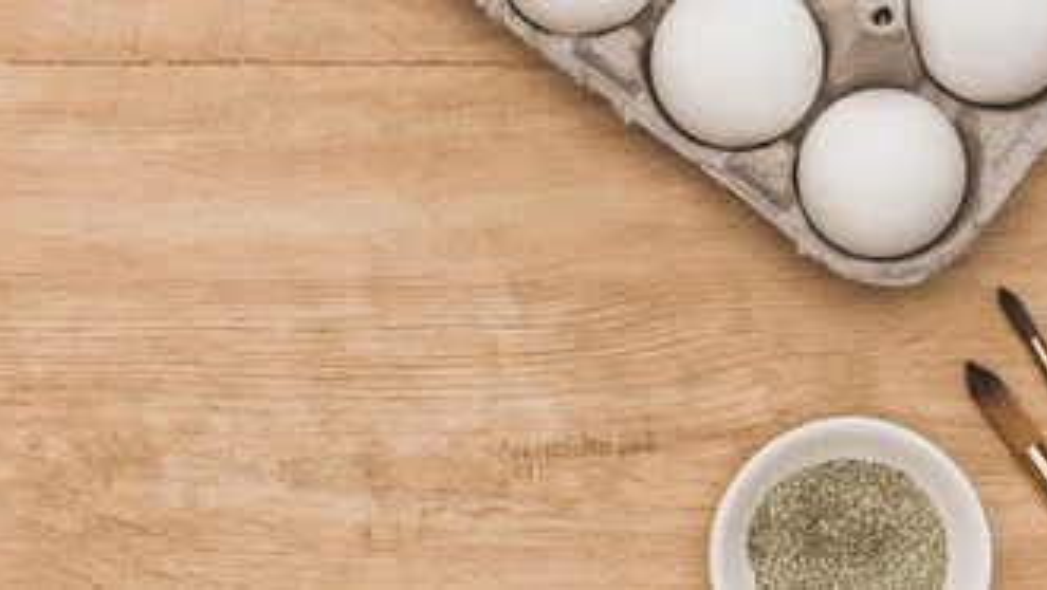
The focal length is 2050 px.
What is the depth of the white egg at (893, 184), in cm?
80.5
